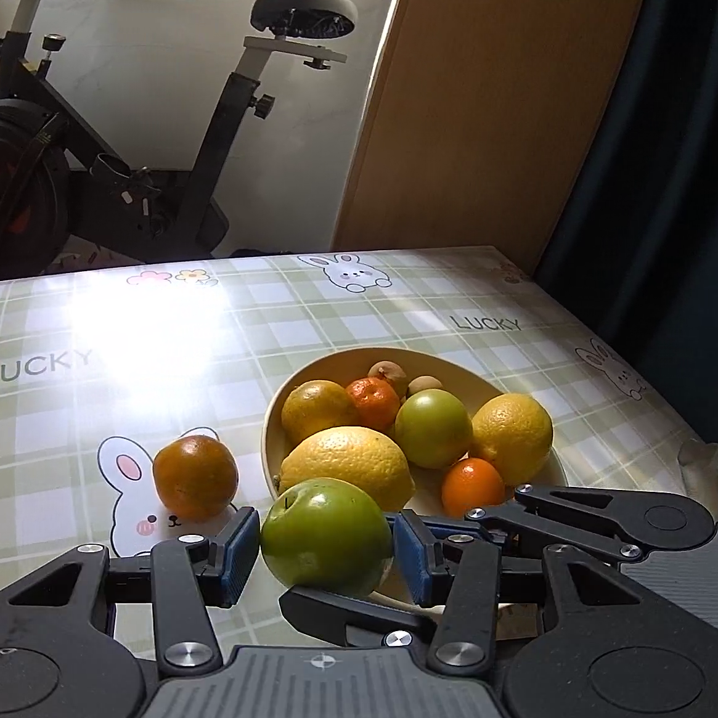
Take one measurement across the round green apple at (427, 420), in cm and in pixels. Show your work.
Actual size ≈ 4.5 cm
Edges: (411, 396), (455, 461)
Size in the image = √((455 - 411)² + (461 - 396)²) = 78 px
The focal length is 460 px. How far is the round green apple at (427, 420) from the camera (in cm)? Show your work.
Distance = focal length · actual size / size in the image = 460 · 4.5 / 78 = 26.5 cm
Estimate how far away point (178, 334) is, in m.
0.33
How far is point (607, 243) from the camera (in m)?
0.53
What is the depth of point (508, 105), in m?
0.47
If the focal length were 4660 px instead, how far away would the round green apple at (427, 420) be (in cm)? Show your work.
Distance = focal length · actual size / size in the image = 4660 · 4.5 / 78 = 268.8 cm
